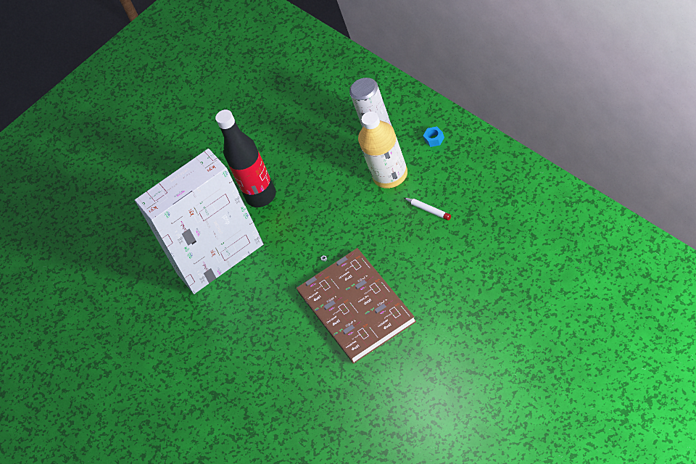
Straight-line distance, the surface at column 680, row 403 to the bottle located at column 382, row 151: 0.7 metres.
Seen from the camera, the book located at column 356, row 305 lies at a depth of 2.8 metres.
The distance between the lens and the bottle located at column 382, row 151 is 2.9 metres.
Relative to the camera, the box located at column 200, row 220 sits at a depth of 2.8 metres.
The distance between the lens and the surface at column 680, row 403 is 2.6 metres.
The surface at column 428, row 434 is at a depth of 2.6 metres.
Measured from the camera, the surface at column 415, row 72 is 3.8 metres away.
